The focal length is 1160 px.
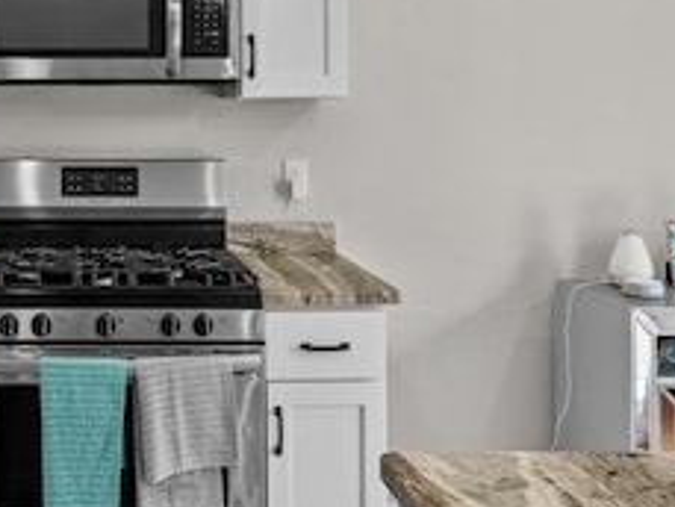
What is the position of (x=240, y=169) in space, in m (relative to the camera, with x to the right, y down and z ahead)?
(-0.29, -0.25, 3.51)

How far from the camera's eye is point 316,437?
2953 millimetres

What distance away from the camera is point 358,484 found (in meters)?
2.99

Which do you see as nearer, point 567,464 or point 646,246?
point 567,464

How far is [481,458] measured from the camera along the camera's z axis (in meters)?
1.53

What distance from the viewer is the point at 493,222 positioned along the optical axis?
369cm

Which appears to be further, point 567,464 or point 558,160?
point 558,160

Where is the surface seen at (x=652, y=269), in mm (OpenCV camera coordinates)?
(877, 32, 3591)

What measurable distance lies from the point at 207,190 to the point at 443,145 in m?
0.74

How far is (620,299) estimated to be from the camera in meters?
3.43

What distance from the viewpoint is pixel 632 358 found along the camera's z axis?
3286 millimetres

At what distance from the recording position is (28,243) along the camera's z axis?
3340 millimetres

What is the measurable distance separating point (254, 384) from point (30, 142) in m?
1.08

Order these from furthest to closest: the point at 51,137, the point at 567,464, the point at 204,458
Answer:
1. the point at 51,137
2. the point at 204,458
3. the point at 567,464

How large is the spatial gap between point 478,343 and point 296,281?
922 millimetres

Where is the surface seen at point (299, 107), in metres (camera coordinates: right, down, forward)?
(-0.12, -0.44, 3.52)

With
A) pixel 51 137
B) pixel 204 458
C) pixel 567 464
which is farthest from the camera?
pixel 51 137

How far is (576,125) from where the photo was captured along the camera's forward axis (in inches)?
146

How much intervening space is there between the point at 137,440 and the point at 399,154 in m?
1.30

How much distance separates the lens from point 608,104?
3.72 m

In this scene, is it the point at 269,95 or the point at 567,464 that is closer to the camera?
the point at 567,464

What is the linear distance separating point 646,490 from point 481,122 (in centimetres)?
230

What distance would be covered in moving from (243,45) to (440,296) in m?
1.04
